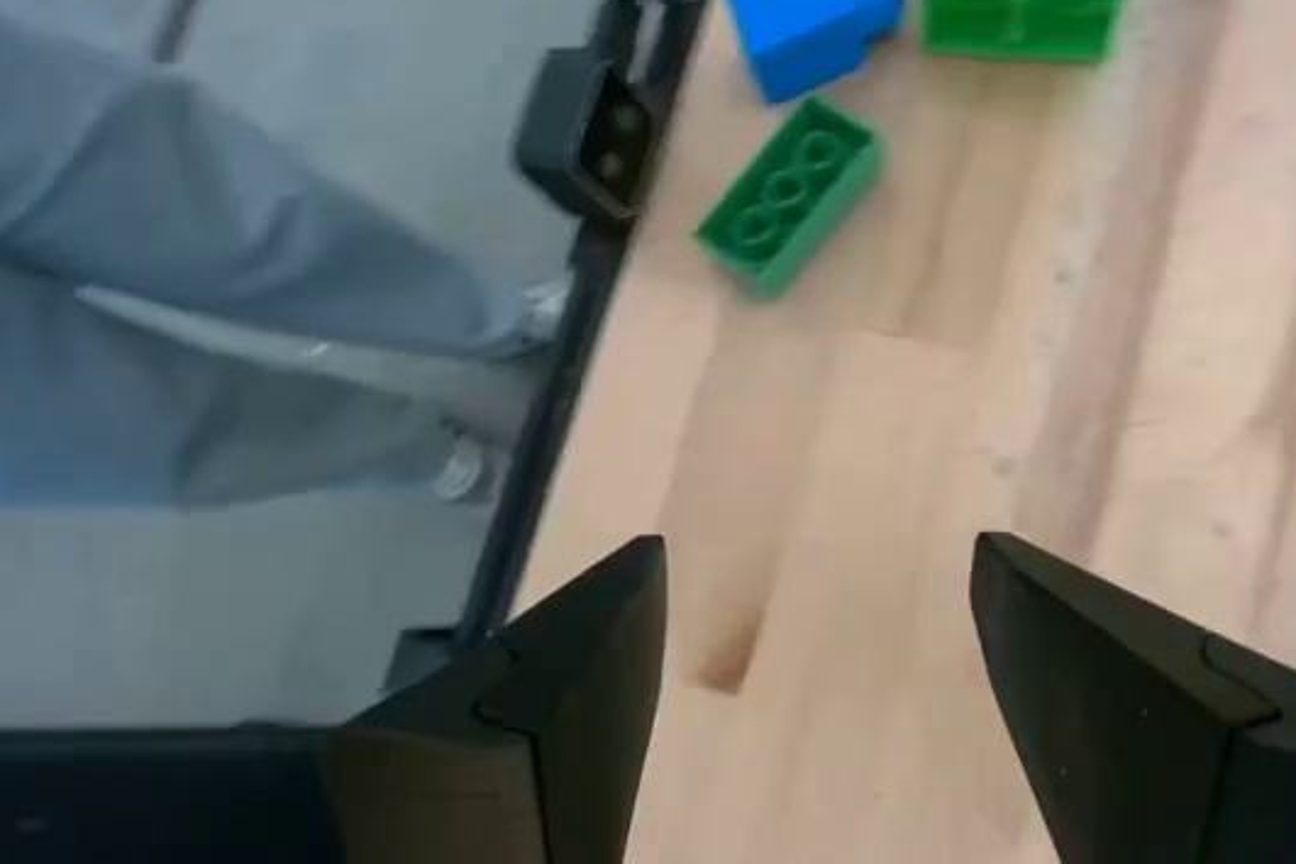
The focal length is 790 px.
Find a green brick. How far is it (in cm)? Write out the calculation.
Location: (787, 194)
Opposite edges: (730, 270), (855, 120)
Size in the image = sqrt((855 - 730)^2 + (270 - 120)^2) = 195 px
Actual size: about 6.5 cm
Depth = focal length * actual size / size in the image = 790 * 6.5 / 195 = 26.3 cm
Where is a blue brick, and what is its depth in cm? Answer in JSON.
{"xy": [809, 23], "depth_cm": 26.4}
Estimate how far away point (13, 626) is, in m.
1.53
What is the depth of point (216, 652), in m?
1.37
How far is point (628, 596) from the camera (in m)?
0.08
